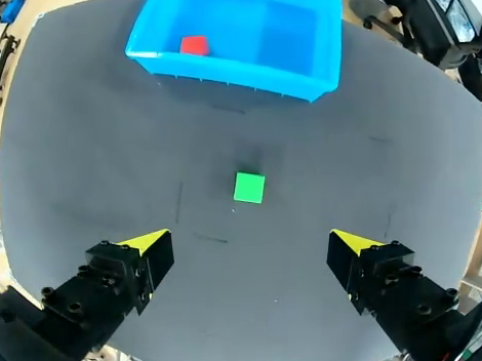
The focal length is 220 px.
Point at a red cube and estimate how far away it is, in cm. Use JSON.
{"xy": [195, 45], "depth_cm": 22.1}
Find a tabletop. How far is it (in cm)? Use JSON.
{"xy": [98, 145], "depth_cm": 23.6}
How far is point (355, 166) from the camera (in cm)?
26.7
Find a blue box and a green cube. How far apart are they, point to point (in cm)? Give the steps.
Blue box: pixel (252, 74), depth ≈ 20.6 cm
Green cube: pixel (248, 187), depth ≈ 22.6 cm
Offset in the image plane ≈ 11.4 cm
Depth offset = 22.6 - 20.6 = 2.0 cm
Total distance = sqrt(offset in the image plane^2 + depth offset^2) = sqrt(11.4^2 + 2.0^2) = 11.6 cm
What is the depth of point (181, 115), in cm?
24.8
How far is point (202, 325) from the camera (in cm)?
24.5
